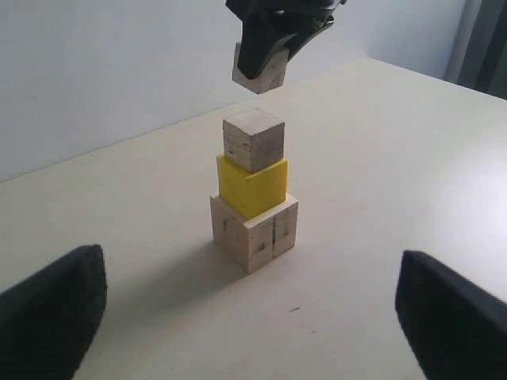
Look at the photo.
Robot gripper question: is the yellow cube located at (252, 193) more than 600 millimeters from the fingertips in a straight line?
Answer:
No.
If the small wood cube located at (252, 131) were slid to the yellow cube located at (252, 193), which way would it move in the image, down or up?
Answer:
Down.
